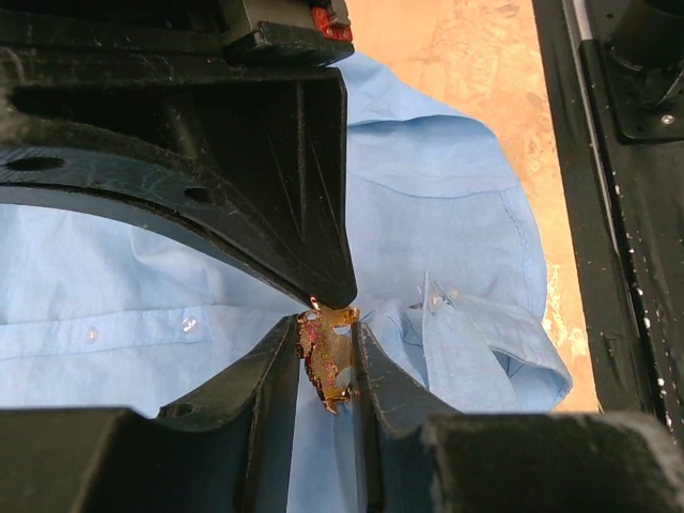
(1) Suppose the garment at pixel (118, 315) moved straight down the image without any sideways drift. Would it end up in the left half of the frame?
Solution: yes
(2) Is the garment at pixel (118, 315) closest to the left or right edge of the photo?
Solution: left
